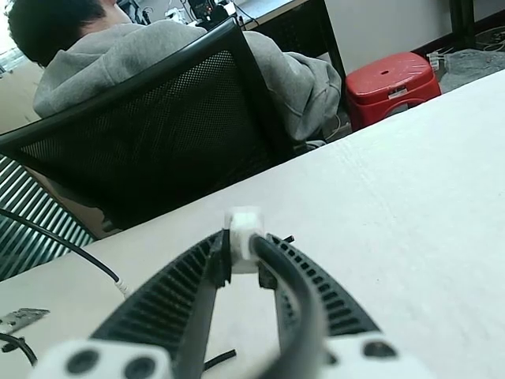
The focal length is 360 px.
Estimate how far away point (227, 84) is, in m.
0.534
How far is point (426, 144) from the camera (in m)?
0.392
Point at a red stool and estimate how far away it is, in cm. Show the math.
Position in the image: (394, 83)
Endpoints: (347, 103), (431, 68)
Apparent size = sqrt((431 - 347)^2 + (103 - 68)^2) = 91 px
Actual size ≈ 22.8 cm
Distance from the camera = focal length * actual size / apparent size = 360 * 22.8 / 91 = 90.2 cm
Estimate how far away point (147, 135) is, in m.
0.545
